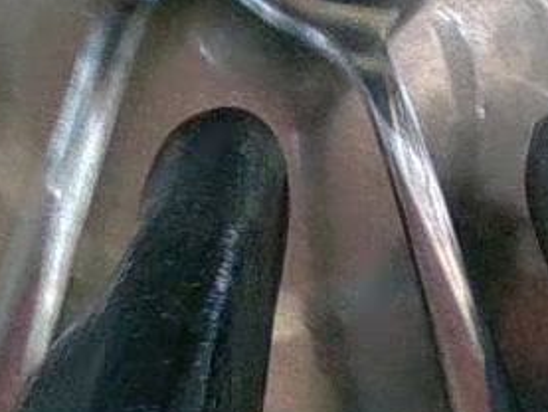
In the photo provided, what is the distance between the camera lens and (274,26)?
12.4 centimetres

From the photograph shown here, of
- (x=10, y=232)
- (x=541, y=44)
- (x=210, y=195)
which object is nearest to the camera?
(x=210, y=195)

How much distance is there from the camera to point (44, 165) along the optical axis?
0.111 m

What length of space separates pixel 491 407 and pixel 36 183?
0.212 feet

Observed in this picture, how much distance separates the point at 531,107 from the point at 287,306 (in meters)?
0.056

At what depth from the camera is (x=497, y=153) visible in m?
0.125

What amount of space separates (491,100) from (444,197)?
0.023m

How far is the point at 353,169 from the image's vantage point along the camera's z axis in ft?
0.398

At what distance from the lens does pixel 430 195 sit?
114mm

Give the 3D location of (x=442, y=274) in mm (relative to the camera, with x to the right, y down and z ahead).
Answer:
(23, 9, 110)

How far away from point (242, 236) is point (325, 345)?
0.037 m

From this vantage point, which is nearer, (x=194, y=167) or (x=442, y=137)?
(x=194, y=167)

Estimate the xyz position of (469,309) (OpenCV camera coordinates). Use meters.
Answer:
(0.026, 0.014, 0.105)

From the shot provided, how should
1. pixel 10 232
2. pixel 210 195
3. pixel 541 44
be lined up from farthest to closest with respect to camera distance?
pixel 541 44, pixel 10 232, pixel 210 195

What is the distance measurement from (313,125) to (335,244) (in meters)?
0.021

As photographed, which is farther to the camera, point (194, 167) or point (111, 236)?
point (111, 236)

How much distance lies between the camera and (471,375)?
0.097m

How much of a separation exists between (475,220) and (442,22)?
0.114 feet

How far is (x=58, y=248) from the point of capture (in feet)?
0.354

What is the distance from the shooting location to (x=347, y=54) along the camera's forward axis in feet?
0.380

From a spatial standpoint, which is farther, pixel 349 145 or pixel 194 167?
pixel 349 145

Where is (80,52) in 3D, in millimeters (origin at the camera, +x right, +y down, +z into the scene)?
(-27, -22, 116)

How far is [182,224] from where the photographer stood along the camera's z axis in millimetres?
74
